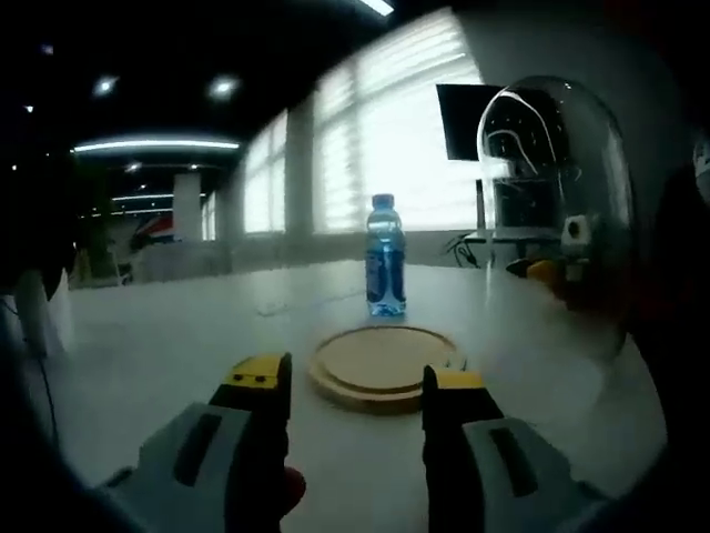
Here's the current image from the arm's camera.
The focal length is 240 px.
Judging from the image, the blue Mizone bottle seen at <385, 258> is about 8.5 in long.
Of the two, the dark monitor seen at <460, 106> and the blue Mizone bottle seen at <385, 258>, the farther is the dark monitor.
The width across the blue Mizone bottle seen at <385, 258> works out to 2.7 in.
